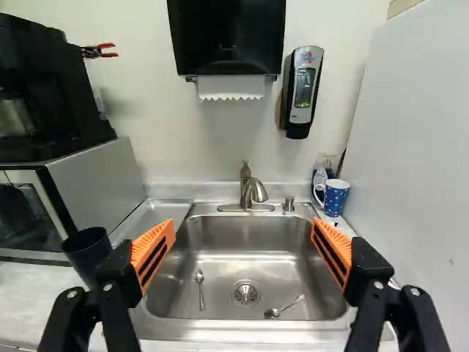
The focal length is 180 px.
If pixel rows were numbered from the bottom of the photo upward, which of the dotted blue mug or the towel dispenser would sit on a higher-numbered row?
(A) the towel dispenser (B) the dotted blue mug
A
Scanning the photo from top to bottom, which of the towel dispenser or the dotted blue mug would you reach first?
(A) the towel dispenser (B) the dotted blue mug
A
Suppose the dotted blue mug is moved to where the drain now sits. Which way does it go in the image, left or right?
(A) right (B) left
B
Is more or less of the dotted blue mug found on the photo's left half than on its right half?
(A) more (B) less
B
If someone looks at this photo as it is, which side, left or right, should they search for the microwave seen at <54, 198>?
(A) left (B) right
A
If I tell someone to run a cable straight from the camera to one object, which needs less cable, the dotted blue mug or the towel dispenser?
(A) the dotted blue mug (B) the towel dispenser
B
